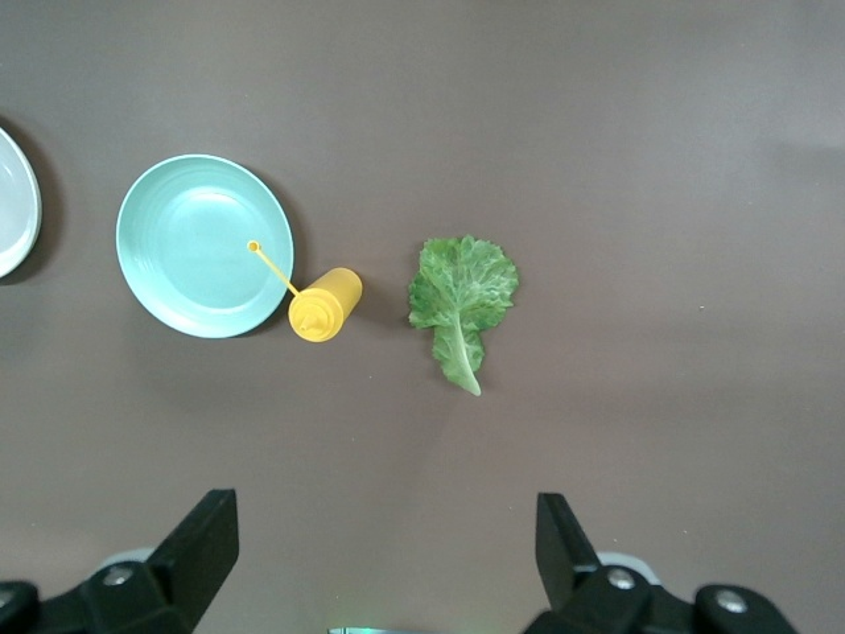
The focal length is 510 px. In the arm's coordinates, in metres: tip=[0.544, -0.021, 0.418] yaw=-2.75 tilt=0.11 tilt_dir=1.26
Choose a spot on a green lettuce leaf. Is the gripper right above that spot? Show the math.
Green lettuce leaf: pixel (460, 296)
Spot straight below the gripper: (437, 301)
Gap right in the picture ≈ 0.024 m
Gap up in the picture ≈ 0.006 m
Picture right, in the arm's axes = (cos(yaw), sin(yaw)) = (cos(-2.75), sin(-2.75)) = (-0.924, -0.382)
Picture up, in the arm's axes = (-sin(yaw), cos(yaw)) = (0.382, -0.924)
Move = gap right × picture right + gap up × picture up = 0.024 × (-0.924, -0.382) + 0.006 × (0.382, -0.924) = (-0.020, -0.015) m
Target = tip + move = (0.544, -0.021) + (-0.020, -0.015) = (0.524, -0.036) m
Distance to move = √((-0.020)² + (-0.015)²) = 0.025 m
Lined up (within 0.02 m)? 0.025 ≥ 0.02, so no
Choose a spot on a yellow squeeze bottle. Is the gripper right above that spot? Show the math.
Yellow squeeze bottle: pixel (324, 304)
Spot straight below the gripper: (437, 301)
Gap right in the picture ≈ -0.091 m
Gap up in the picture ≈ 0.019 m
Picture right, in the arm's axes = (cos(yaw), sin(yaw)) = (cos(-2.75), sin(-2.75)) = (-0.924, -0.382)
Picture up, in the arm's axes = (-sin(yaw), cos(yaw)) = (0.382, -0.924)
Move = gap right × picture right + gap up × picture up = -0.091 × (-0.924, -0.382) + 0.019 × (0.382, -0.924) = (0.091, 0.017) m
Target = tip + move = (0.544, -0.021) + (0.091, 0.017) = (0.635, -0.004) m
Distance to move = √(0.091² + 0.017²) = 0.093 m
Lined up (within 0.02 m)? 0.093 ≥ 0.02, so no
